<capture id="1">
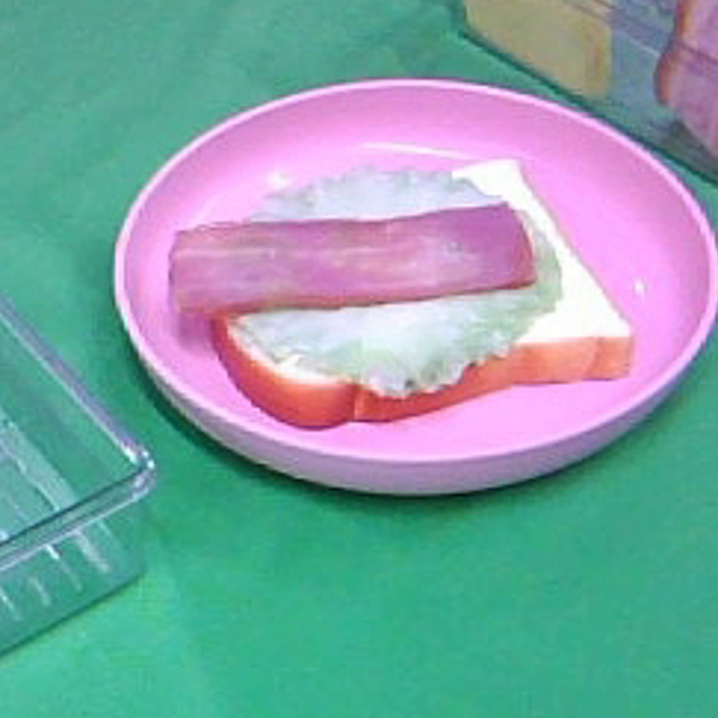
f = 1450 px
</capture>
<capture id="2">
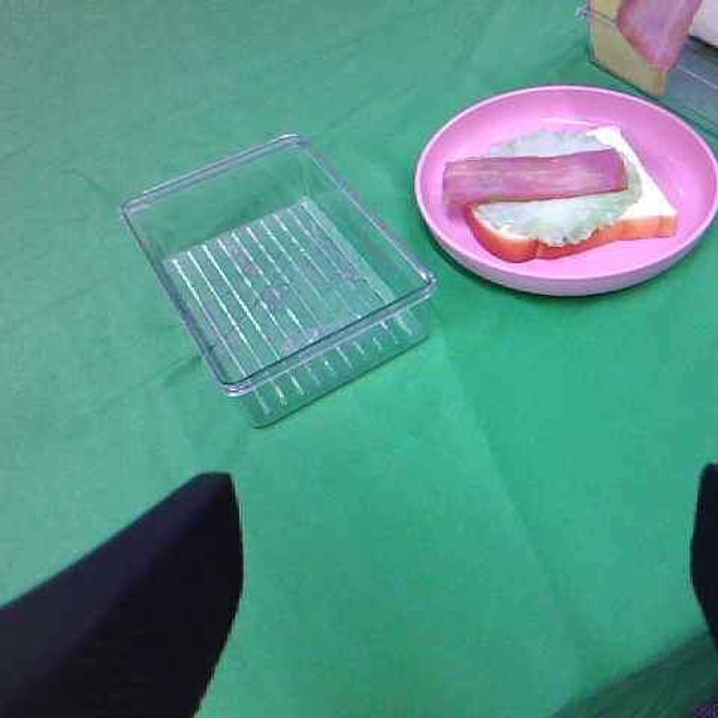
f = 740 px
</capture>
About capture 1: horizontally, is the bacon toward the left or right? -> Left
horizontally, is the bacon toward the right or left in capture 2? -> Right
